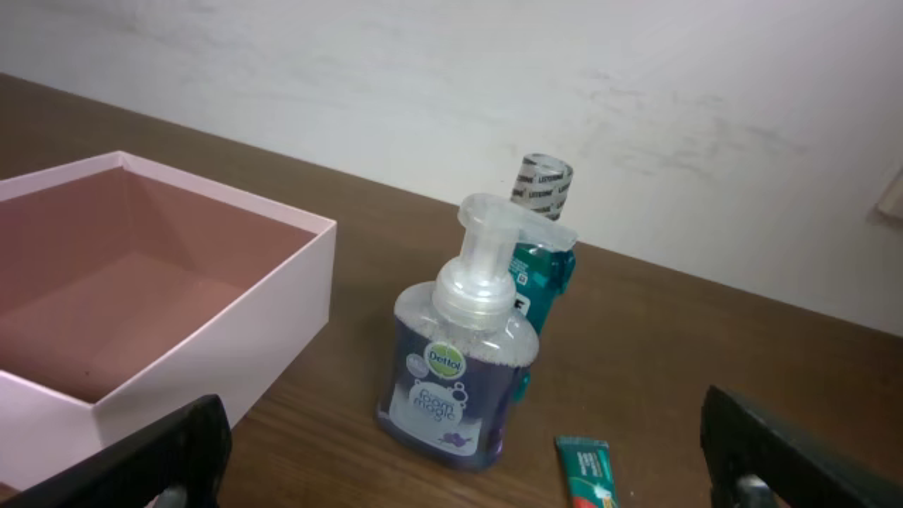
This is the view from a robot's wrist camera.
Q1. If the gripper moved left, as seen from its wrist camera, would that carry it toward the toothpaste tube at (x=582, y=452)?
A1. no

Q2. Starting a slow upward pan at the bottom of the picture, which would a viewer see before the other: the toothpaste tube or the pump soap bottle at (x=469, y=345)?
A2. the toothpaste tube

